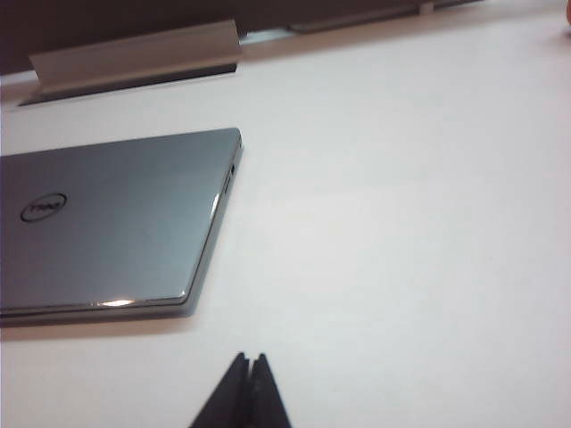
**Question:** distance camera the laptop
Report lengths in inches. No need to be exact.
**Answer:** 13 inches.

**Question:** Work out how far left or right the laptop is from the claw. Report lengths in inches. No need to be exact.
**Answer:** Left by 5 inches.

